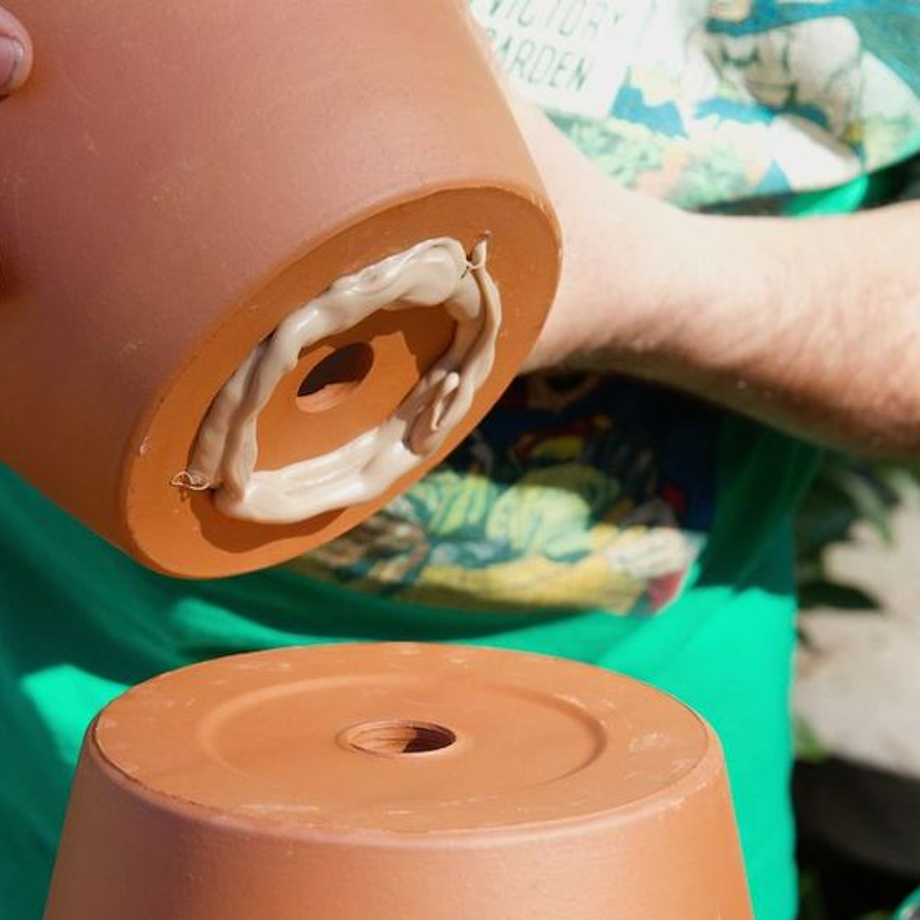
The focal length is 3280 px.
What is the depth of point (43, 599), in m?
0.933
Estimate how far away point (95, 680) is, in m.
0.942
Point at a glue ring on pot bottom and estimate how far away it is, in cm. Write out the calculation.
Pixel: (379, 442)
Edges: (217, 505), (488, 273)
Size in the image = sqrt((488 - 217)^2 + (505 - 273)^2) = 357 px
Actual size: about 8.0 cm
Distance from the camera = focal length * actual size / size in the image = 3280 * 8.0 / 357 = 73.5 cm
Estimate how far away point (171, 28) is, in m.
0.690
